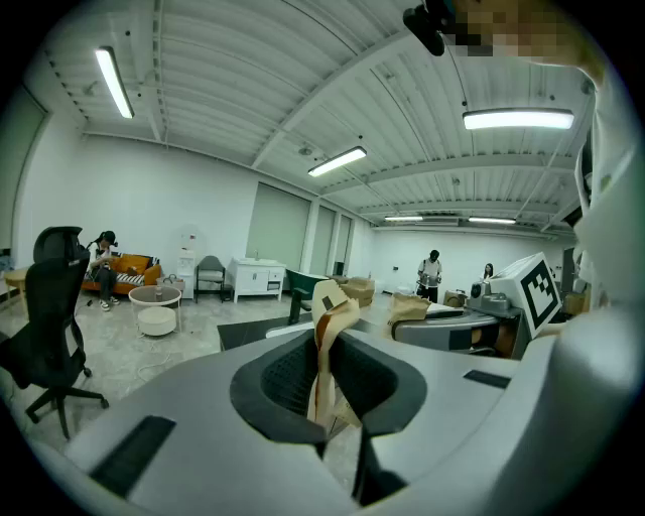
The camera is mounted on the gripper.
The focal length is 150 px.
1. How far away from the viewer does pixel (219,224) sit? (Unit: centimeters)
280.7 cm
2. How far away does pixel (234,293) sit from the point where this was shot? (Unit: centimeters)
288.1 cm
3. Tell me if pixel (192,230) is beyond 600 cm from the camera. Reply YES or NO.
NO
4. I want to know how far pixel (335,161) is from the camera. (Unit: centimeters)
227.6 cm
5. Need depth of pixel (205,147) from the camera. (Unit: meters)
2.159 m
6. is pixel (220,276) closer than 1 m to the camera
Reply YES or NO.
NO
